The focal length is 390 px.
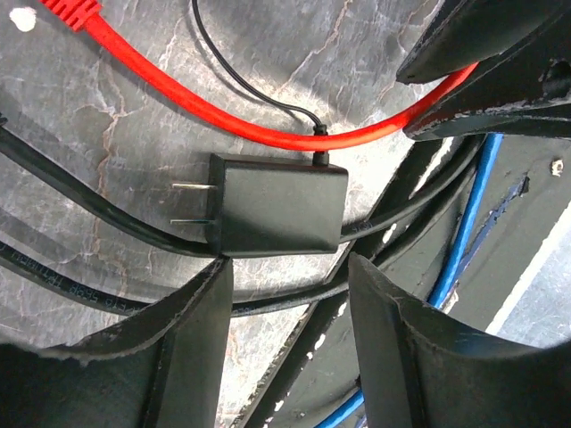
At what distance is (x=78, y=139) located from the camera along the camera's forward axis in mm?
132

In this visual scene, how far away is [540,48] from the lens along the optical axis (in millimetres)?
83

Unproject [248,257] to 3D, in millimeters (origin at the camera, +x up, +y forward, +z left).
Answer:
(-16, 143, 13)

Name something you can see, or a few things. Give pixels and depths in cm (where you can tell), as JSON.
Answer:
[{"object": "red cable", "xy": [206, 111]}, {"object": "blue cable", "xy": [469, 214]}, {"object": "black power block", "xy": [273, 205], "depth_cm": 13.9}]

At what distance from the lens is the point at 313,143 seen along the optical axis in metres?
0.143

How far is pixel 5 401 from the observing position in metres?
0.037

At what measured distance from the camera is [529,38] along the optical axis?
87mm

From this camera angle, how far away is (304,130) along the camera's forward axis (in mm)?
161

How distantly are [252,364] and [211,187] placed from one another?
0.095m

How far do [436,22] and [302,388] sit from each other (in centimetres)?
18.1

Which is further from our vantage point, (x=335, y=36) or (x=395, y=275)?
(x=395, y=275)

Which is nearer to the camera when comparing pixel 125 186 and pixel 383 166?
pixel 125 186

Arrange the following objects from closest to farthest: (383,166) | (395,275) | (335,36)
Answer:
(335,36) → (383,166) → (395,275)

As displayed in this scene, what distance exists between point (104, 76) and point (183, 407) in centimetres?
10.6

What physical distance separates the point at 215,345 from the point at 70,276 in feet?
0.230

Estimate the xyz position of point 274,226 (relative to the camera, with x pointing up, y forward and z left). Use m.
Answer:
(-0.005, 0.141, 0.004)

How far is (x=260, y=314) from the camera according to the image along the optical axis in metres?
0.183

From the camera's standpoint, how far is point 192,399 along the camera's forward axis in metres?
0.088
